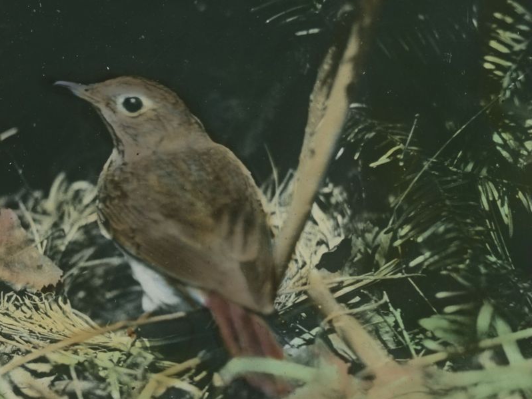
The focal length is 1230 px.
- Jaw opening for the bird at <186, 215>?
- 2.4 inches
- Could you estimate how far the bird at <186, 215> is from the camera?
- 19.5 inches
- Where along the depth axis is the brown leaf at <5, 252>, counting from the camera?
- 20.3 inches
